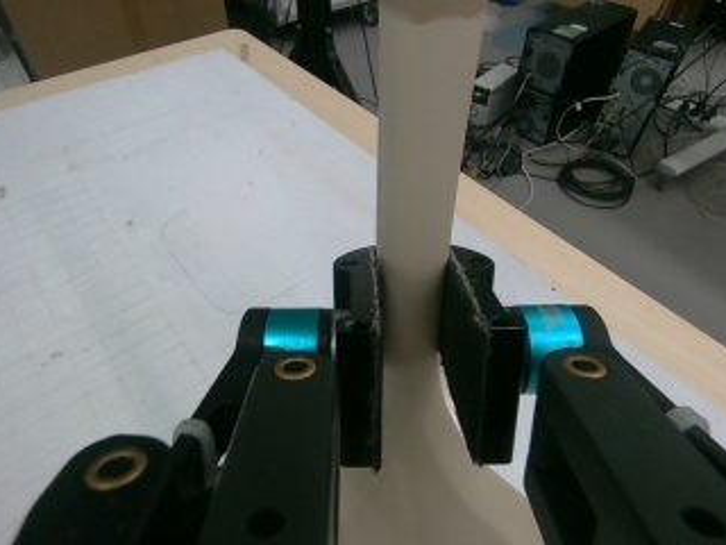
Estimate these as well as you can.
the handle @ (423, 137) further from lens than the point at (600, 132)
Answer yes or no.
No.
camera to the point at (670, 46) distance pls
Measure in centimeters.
144.8 centimeters.
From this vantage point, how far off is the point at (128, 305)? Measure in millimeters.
391 millimeters.
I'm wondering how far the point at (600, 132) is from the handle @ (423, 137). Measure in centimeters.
178.1 centimeters.
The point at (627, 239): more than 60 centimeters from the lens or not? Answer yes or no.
Yes.
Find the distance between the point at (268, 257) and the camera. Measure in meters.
0.427 meters.
